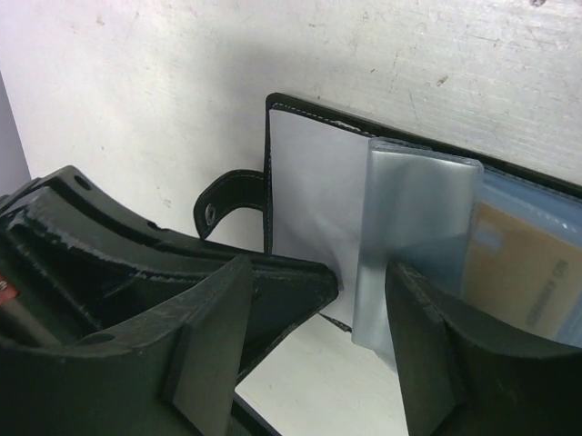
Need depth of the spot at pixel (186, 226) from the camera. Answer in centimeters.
roughly 27.3 cm
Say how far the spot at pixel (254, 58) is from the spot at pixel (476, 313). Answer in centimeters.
roughly 14.2 cm
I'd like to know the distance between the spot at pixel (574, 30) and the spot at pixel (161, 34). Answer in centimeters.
roughly 19.4 cm
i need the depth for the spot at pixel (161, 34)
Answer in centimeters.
roughly 21.7 cm
